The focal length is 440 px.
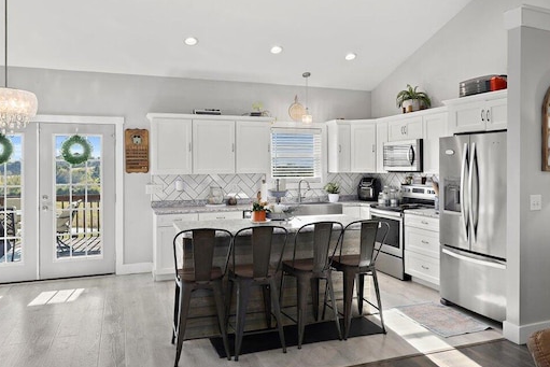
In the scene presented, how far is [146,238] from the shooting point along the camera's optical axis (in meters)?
6.17

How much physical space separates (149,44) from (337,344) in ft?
13.6

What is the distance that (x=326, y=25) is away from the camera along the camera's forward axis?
549 centimetres

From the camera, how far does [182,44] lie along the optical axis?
5.56 metres

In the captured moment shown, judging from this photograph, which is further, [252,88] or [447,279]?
[252,88]

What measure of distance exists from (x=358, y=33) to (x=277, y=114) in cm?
177

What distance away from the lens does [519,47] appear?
3.52 metres

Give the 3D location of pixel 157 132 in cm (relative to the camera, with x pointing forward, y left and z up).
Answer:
(582, 156, 67)

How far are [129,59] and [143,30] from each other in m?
0.64

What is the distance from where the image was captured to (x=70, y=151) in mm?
5751

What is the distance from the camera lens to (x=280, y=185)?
21.7ft

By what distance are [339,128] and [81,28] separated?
3.79 metres

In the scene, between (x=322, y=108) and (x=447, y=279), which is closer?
(x=447, y=279)

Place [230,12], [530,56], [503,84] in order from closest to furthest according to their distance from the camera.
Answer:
[530,56] → [503,84] → [230,12]

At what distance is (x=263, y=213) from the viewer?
13.5 ft

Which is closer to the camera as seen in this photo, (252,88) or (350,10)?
(350,10)

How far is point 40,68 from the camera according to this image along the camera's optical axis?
5645mm

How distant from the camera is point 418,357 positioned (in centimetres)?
345

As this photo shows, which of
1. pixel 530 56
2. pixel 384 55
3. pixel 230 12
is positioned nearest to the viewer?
pixel 530 56

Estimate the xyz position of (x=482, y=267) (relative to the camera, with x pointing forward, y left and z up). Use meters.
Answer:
(4.14, -1.94, -0.78)

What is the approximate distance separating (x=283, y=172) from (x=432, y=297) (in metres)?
2.90

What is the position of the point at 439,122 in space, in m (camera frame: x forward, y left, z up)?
(5.39, -2.03, 0.76)

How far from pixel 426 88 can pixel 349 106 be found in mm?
1468
